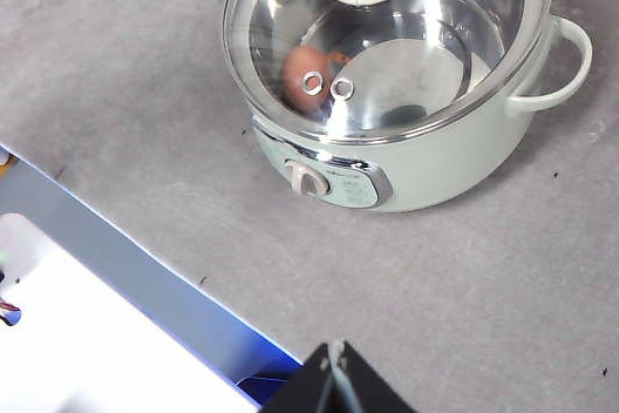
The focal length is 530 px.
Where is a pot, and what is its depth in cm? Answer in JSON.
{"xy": [420, 162], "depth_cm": 37.2}
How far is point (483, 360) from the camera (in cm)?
42.0
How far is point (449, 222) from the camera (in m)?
0.462
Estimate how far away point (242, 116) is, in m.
0.549
